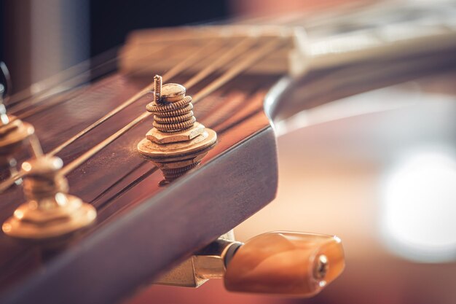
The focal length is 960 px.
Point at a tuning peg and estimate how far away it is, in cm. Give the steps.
Location: (265, 264)
Endpoints: (157, 281), (342, 259)
Size in pixels = sqrt((342 - 157)^2 + (281 - 259)^2) = 186 px
True size: about 3.1 cm
Depth = focal length * true size / size in pixels = 960 * 3.1 / 186 = 16.0 cm
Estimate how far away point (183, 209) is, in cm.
15.8
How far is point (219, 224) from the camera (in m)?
0.167
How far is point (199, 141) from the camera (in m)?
0.169
